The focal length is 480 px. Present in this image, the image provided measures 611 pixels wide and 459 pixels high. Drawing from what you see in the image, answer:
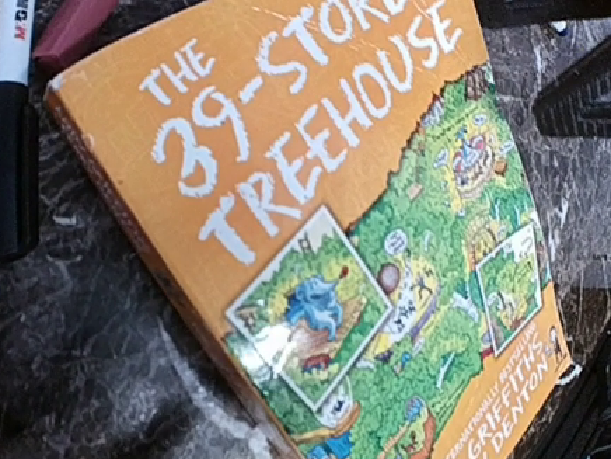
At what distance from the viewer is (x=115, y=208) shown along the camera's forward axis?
0.103 metres

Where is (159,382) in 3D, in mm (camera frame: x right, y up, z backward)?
(-38, -40, -118)

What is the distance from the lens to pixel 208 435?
125 millimetres

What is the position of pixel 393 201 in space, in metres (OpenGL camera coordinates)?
(0.025, 0.008, -0.137)

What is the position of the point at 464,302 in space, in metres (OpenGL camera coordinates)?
(0.054, -0.024, -0.156)

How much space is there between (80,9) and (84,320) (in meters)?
0.077

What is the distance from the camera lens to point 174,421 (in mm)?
119

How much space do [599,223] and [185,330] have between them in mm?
306

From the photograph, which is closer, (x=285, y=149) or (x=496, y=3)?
(x=285, y=149)

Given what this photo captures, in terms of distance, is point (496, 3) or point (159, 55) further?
point (496, 3)

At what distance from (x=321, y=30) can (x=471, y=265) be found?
91 millimetres

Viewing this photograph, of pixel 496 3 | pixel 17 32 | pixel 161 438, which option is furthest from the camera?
pixel 496 3

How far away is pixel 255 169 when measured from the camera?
11.2 cm

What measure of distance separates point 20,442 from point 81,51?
0.099 metres

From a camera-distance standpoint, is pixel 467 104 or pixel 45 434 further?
pixel 467 104

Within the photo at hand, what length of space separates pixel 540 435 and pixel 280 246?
228 mm

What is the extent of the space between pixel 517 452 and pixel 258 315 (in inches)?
7.96

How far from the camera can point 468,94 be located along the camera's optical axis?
0.504 feet

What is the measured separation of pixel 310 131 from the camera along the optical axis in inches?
4.76

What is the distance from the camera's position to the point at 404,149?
0.140 meters

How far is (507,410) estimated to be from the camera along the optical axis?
175mm

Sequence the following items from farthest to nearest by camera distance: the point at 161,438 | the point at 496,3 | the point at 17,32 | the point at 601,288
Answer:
the point at 601,288, the point at 496,3, the point at 161,438, the point at 17,32

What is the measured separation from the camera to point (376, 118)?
134 millimetres
